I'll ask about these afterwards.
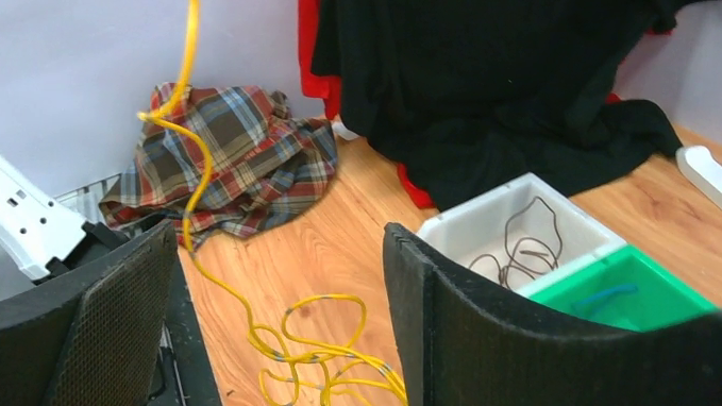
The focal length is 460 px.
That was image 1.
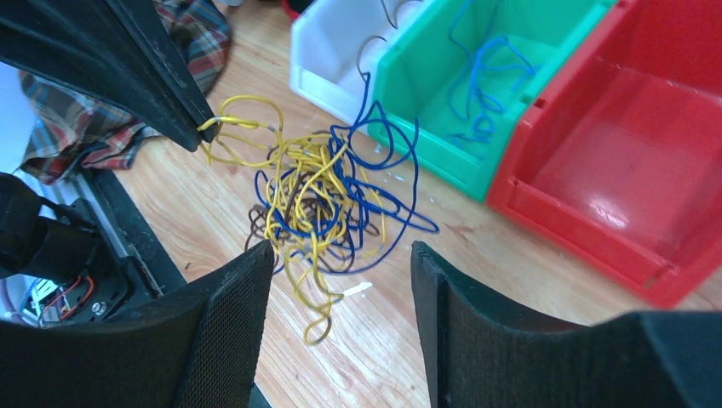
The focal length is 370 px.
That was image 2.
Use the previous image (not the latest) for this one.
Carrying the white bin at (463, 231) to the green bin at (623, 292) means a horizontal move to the right in the frame.
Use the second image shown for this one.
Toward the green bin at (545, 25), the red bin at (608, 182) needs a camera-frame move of 1.9cm left, 13.9cm up and 5.1cm forward.
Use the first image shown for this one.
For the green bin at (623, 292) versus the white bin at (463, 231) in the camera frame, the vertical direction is down.
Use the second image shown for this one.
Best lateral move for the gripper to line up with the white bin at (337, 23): left.
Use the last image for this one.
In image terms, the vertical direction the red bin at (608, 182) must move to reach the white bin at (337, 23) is up.
